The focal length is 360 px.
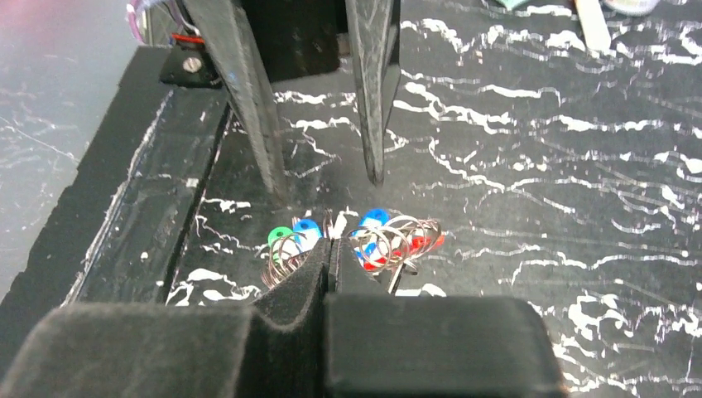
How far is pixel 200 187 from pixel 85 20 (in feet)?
0.996

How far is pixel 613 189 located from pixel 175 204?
0.393m

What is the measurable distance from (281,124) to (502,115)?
8.72 inches

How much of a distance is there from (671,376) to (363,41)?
12.16 inches

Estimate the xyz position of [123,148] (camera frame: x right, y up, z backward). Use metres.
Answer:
(-0.220, 0.052, -0.343)

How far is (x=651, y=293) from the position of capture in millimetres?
276

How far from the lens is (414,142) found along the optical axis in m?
0.345

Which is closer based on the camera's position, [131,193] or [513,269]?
[513,269]

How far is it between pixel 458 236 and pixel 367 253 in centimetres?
7.8

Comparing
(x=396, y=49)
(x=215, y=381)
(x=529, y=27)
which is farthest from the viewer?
(x=529, y=27)

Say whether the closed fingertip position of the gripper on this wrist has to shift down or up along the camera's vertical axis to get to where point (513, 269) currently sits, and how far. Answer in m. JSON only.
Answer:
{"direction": "down", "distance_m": 0.036}

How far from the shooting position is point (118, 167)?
33.4 cm

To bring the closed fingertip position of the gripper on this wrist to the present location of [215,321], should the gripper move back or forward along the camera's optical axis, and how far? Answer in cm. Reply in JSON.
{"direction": "back", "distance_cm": 11.7}

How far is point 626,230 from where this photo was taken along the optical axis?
0.989 ft

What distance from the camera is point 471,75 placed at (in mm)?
385

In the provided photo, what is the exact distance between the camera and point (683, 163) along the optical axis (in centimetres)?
33.2

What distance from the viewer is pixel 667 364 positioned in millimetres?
253

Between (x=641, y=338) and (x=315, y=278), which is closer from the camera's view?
(x=315, y=278)

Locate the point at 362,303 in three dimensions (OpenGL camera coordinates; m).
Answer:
(0.001, -0.010, -0.035)

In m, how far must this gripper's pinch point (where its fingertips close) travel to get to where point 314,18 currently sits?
0.104

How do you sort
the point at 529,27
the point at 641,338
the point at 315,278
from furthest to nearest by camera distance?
1. the point at 529,27
2. the point at 641,338
3. the point at 315,278

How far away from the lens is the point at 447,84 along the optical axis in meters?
0.380

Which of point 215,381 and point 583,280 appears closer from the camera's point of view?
point 215,381

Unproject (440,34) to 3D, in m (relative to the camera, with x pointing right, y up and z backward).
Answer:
(0.104, 0.196, -0.417)

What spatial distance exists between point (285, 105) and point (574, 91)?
304 millimetres

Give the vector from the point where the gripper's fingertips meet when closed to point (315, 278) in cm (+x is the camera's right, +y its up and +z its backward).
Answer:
(-0.2, -0.3, 5.3)

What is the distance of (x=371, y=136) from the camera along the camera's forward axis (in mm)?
137
